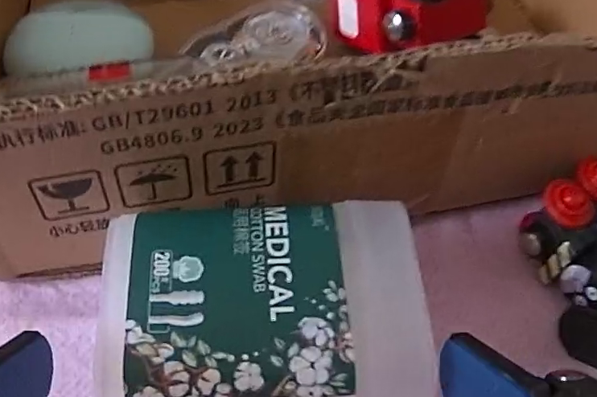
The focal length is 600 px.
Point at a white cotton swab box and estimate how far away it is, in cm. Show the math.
Position in the image: (266, 324)
Edge pixels: (97, 334), (428, 317)
Apparent size = sqrt((428 - 97)**2 + (334 - 317)**2) = 331 px
Real size ~ 8.3 cm
Depth = focal length * real size / apparent size = 600 * 8.3 / 331 = 15.0 cm
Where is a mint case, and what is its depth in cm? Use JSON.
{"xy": [77, 42], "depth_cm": 21.3}
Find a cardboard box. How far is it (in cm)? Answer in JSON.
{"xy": [335, 154], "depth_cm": 17.0}
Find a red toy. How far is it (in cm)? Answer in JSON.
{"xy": [407, 10], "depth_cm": 20.7}
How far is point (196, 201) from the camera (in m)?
0.175
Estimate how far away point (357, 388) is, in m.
0.137
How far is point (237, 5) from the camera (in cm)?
26.3
